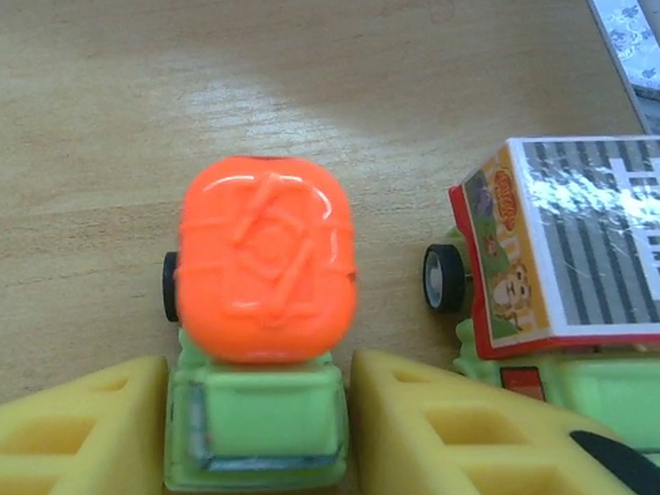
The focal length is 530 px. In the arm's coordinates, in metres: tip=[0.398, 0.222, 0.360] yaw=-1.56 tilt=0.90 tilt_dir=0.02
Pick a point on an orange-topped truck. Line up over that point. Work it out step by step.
Orange-topped truck: at (264, 273)
Going straight down, the gripper lands at: (260, 377)
Offset right in the image ≈ 0.001 m
Offset up in the image ≈ 0.010 m
Image right, in the arm's axes = (cos(yaw), sin(yaw)) = (cos(-1.56), sin(-1.56)) = (0.011, -1.000)
Image up, in the arm's axes = (-sin(yaw), cos(yaw)) = (1.000, 0.011)
Move = offset right × image right + offset up × image up = 0.001 × (0.011, -1.000) + 0.010 × (1.000, 0.011) = (0.010, -0.001) m
New position = tip + move = (0.398, 0.222) + (0.010, -0.001) = (0.408, 0.221) m
Distance to move = √(0.010² + (-0.001)²) = 0.010 m
Lined up to begin with (within 0.02 m)? 0.010 < 0.02, so yes
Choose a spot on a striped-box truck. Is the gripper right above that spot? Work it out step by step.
Striped-box truck: at (583, 245)
Going straight down, the gripper lands at: (260, 377)
Offset right in the image ≈ 0.044 m
Offset up in the image ≈ 0.013 m
Image right, in the arm's axes = (cos(yaw), sin(yaw)) = (cos(-1.56), sin(-1.56)) = (0.011, -1.000)
Image up, in the arm's axes = (-sin(yaw), cos(yaw)) = (1.000, 0.011)
Move = offset right × image right + offset up × image up = 0.044 × (0.011, -1.000) + 0.013 × (1.000, 0.011) = (0.013, -0.044) m
New position = tip + move = (0.398, 0.222) + (0.013, -0.044) = (0.411, 0.178) m
Distance to move = √(0.013² + (-0.044)²) = 0.046 m
Lined up (within 0.02 m)? 0.046 ≥ 0.02, so no
